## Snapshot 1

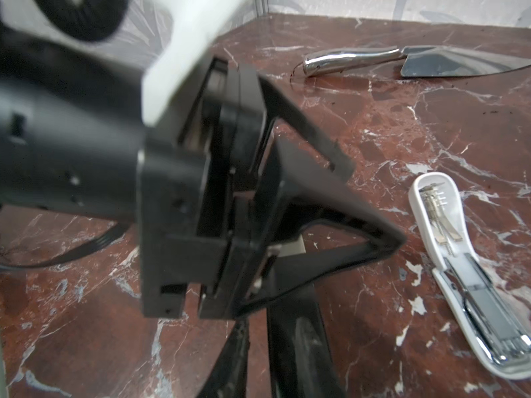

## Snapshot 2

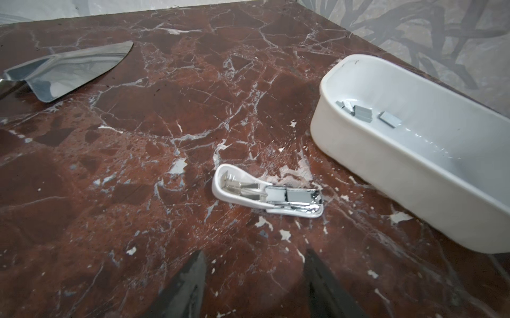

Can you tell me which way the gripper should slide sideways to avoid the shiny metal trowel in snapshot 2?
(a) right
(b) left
a
